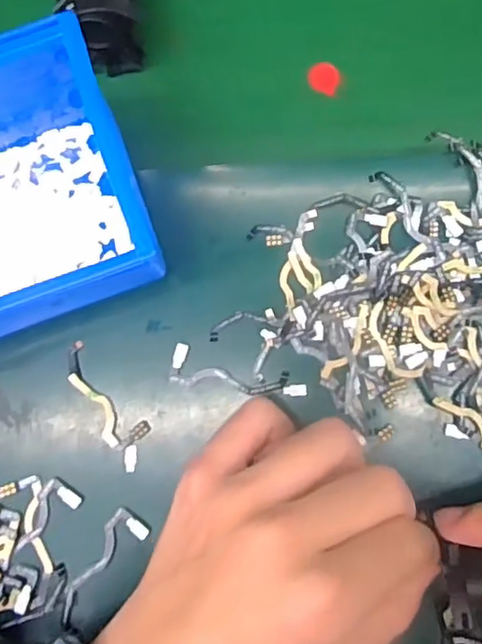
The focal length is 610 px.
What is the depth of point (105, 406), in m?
0.28
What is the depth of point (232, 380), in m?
0.28
